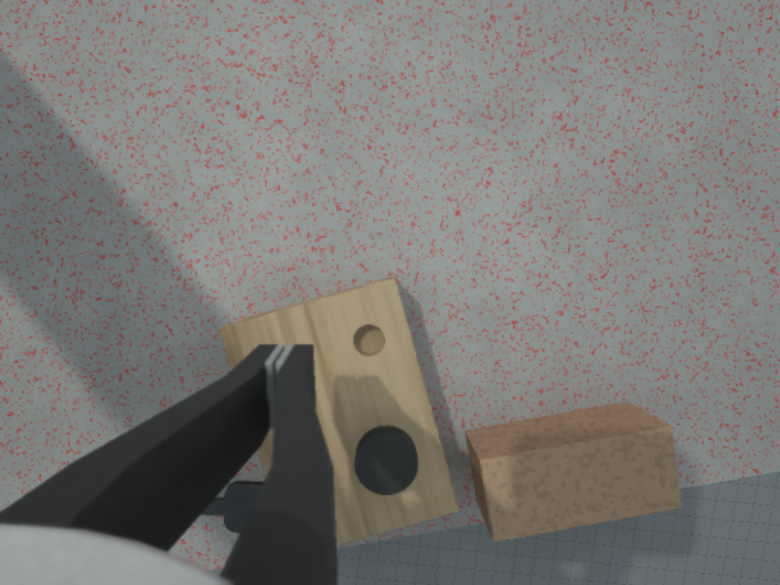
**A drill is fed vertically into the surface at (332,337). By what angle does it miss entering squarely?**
0°.

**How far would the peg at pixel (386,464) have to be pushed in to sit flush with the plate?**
0.008 metres.

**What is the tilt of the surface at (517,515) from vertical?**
90°.

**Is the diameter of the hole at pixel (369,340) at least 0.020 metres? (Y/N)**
N.

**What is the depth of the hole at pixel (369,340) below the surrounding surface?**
0.007 metres.

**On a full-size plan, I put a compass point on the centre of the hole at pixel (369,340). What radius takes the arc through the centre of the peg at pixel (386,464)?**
0.050 metres.

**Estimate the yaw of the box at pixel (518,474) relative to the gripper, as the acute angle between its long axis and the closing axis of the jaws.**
10°.

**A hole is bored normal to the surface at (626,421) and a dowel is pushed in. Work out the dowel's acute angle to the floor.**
0°.

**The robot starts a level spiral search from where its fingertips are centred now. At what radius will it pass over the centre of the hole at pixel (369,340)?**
0.025 metres.

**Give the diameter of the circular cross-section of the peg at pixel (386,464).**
0.026 metres.

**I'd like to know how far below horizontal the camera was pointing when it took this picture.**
86°.

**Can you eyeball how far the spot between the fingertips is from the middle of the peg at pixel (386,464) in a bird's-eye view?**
0.057 metres.

